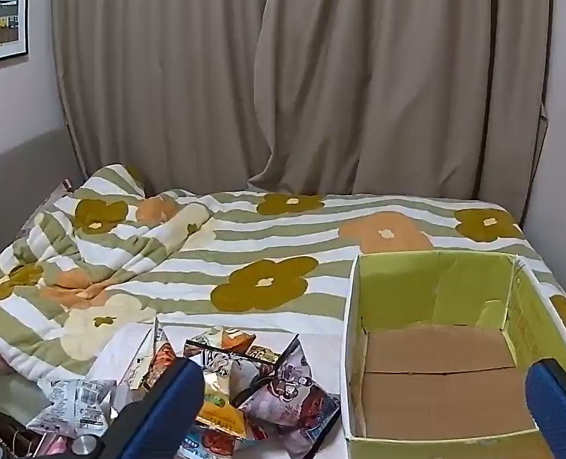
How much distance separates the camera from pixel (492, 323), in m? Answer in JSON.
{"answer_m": 0.474}

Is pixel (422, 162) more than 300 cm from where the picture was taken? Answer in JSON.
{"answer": false}

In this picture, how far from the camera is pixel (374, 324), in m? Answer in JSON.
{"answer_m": 0.508}

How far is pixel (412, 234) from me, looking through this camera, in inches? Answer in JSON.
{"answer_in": 40.9}

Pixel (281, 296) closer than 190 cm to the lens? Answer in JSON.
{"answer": true}

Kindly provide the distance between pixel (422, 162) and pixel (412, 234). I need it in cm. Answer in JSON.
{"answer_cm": 48.2}

